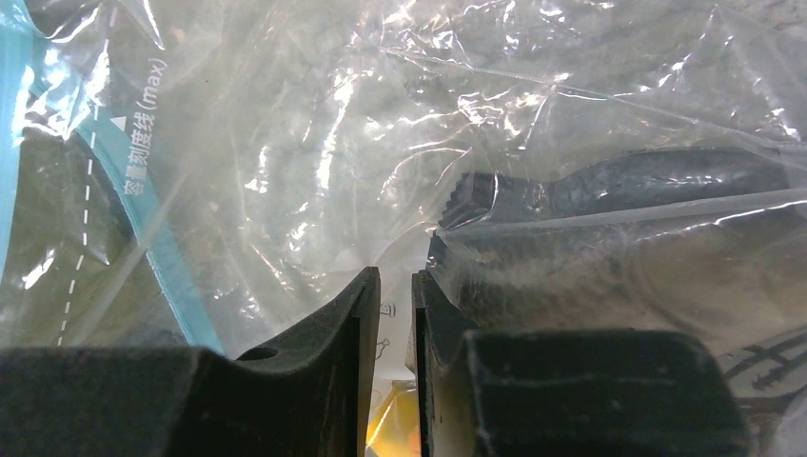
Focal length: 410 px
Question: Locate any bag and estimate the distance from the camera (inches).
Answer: 381,143, 6.4 inches

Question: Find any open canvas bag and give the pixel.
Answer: not in view

